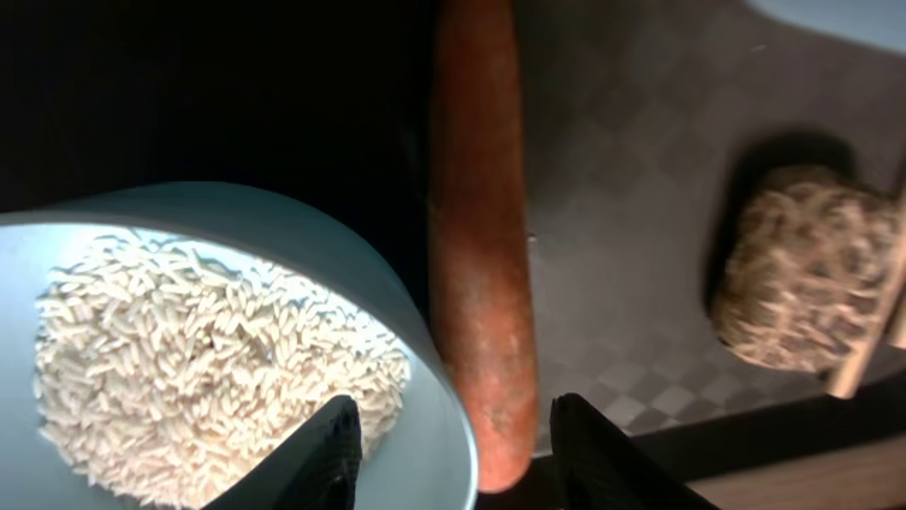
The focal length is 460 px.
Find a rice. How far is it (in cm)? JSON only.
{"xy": [196, 354], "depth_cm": 11.4}
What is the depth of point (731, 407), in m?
0.163
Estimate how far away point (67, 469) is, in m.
0.118
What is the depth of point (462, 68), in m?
0.087
